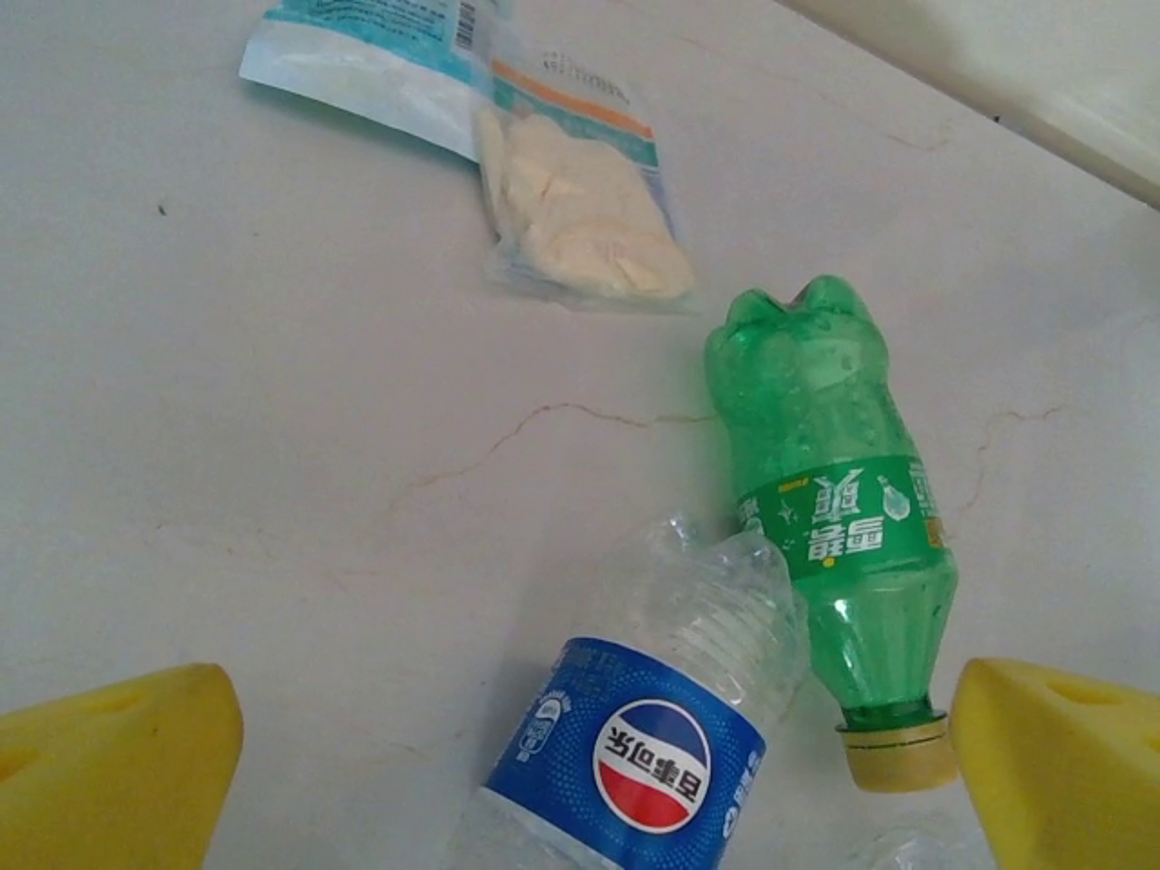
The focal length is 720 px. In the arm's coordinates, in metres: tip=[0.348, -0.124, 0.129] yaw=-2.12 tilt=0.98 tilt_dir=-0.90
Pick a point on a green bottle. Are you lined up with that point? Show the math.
Green bottle: at (834, 488)
Spot straight below the gripper: (400, 736)
Offset right in the image ≈ 0.108 m
Offset up in the image ≈ 0.066 m
Image right, in the arm's axes = (cos(yaw), sin(yaw)) = (cos(-2.12), sin(-2.12)) = (-0.522, -0.853)
Image up, in the arm's axes = (-sin(yaw), cos(yaw)) = (0.853, -0.522)
Move = offset right × image right + offset up × image up = 0.108 × (-0.522, -0.853) + 0.066 × (0.853, -0.522) = (0.000, -0.127) m
Goal = tip + move = (0.348, -0.124) + (0.000, -0.127) = (0.348, -0.251) m
Length of the move = √(0.000² + (-0.127)²) = 0.127 m
Lined up (within 0.02 m)? 0.127 ≥ 0.02, so no
